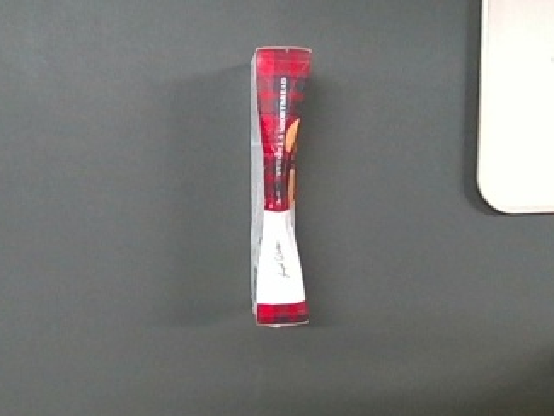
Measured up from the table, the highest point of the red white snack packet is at 0.112 m.
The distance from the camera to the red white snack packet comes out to 0.478 m.
